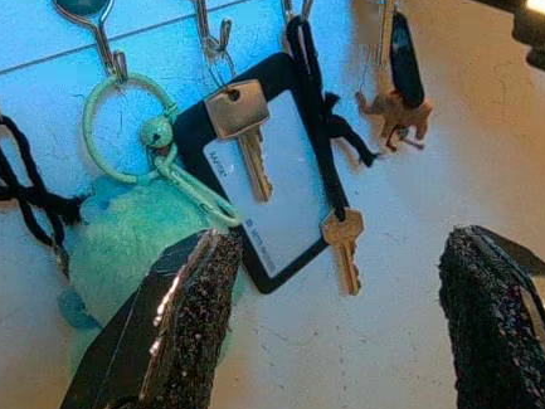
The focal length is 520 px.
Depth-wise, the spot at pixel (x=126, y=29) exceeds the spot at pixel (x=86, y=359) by twelve centimetres.
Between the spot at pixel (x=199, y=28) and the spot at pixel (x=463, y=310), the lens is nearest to the spot at pixel (x=463, y=310).
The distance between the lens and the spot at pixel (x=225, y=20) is twenty centimetres.
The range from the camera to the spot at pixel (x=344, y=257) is twenty-eight centimetres.
